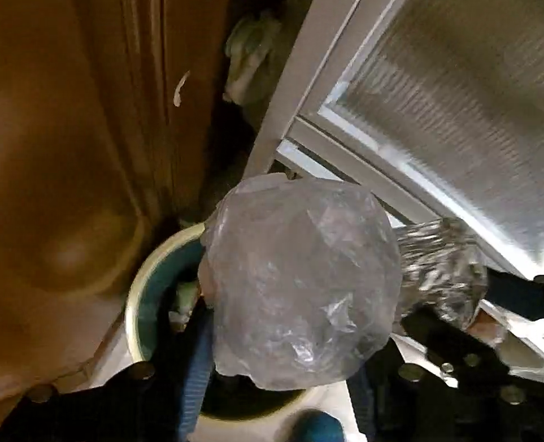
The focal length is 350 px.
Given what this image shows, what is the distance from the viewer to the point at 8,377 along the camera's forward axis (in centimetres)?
18.9

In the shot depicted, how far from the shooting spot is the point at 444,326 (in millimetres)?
112

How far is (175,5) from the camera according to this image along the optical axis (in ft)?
0.46

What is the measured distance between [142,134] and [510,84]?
21.8 cm

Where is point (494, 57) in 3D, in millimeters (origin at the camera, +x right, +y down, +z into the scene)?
(107, -78, 129)

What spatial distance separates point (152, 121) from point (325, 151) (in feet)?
0.39

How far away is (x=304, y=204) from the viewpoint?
0.08 metres

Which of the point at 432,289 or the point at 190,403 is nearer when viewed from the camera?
the point at 190,403

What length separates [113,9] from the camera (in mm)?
107

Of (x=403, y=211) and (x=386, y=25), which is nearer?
(x=386, y=25)

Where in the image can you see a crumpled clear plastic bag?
(303,283)

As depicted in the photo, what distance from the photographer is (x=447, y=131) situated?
18.4 cm

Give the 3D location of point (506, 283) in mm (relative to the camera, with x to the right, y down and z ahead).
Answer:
(107, 29, 131)

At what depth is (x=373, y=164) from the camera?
231 mm

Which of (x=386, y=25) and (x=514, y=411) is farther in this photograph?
(x=386, y=25)

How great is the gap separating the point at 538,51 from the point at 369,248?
0.14 m

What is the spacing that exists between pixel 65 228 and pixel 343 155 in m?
0.19

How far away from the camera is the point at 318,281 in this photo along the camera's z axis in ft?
0.24
